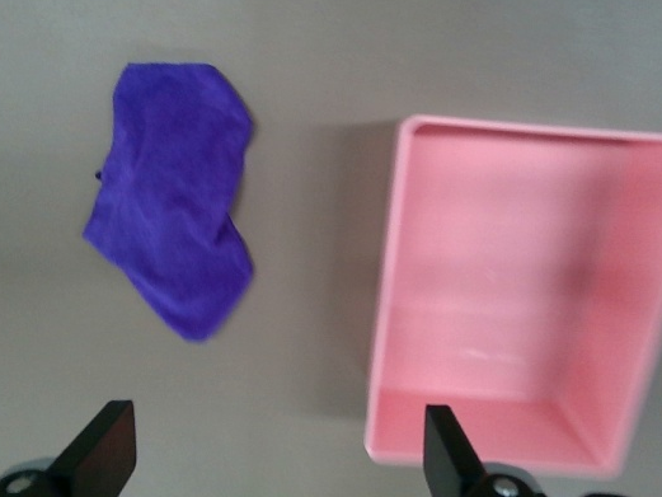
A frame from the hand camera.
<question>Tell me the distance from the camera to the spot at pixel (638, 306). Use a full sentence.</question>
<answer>The estimated depth of the spot at pixel (638, 306) from the camera is 45.0cm.</answer>
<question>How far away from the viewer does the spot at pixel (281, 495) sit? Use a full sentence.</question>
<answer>The z-distance from the camera to the spot at pixel (281, 495) is 61.8cm.</answer>
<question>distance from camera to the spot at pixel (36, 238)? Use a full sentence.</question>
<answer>Looking through the camera, the spot at pixel (36, 238) is about 50.5cm away.</answer>
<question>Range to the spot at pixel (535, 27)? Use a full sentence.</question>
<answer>The distance from the camera to the spot at pixel (535, 27) is 43.7cm.</answer>
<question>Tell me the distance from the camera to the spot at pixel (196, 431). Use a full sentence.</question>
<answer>The camera's distance to the spot at pixel (196, 431) comes out to 58.6cm.</answer>
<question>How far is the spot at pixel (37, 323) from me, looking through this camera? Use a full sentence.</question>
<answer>The scene depth at the spot at pixel (37, 323) is 53.8cm.</answer>
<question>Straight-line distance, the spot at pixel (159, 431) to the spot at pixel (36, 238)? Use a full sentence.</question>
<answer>A straight line from the spot at pixel (159, 431) to the spot at pixel (36, 238) would be 26.5cm long.</answer>
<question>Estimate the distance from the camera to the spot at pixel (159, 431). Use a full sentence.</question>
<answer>Relative to the camera, the spot at pixel (159, 431) sits at a depth of 58.6cm.</answer>
